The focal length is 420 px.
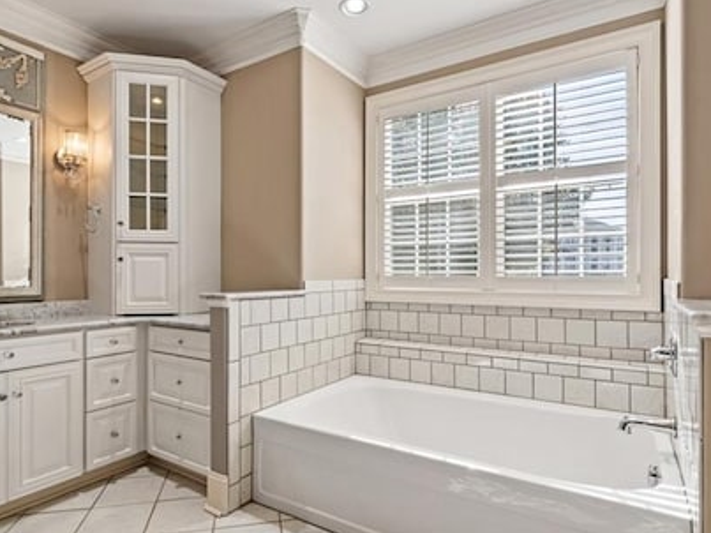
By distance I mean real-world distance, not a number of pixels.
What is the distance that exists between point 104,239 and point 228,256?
2.49 feet

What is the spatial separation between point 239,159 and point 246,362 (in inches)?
55.0

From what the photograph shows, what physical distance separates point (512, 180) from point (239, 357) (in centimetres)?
181

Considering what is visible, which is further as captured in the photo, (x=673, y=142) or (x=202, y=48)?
(x=202, y=48)

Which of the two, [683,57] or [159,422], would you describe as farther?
[159,422]

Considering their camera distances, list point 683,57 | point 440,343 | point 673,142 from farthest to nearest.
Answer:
point 440,343, point 673,142, point 683,57

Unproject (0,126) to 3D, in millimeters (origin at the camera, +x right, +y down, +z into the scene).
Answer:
(-2008, -792, 2257)

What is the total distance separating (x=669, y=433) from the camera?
5.80 ft

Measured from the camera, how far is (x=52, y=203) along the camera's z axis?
2.47 meters

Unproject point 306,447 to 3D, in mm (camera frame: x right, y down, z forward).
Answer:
(-237, 836, 1945)

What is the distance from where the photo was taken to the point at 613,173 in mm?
2237

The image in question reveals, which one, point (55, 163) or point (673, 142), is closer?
point (673, 142)

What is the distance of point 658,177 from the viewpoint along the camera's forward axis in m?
2.11

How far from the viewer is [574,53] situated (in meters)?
2.31

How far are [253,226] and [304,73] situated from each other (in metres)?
0.98

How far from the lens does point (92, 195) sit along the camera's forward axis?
260 cm

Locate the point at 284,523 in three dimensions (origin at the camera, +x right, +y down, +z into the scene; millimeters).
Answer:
(-335, 1188, 1946)

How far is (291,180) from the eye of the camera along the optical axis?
8.15 feet

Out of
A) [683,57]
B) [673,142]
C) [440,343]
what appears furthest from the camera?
[440,343]

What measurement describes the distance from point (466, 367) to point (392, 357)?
48 cm

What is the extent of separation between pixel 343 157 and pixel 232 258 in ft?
3.30

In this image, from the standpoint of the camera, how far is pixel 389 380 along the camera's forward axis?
8.95 feet

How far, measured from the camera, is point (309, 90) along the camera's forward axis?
2.49 m
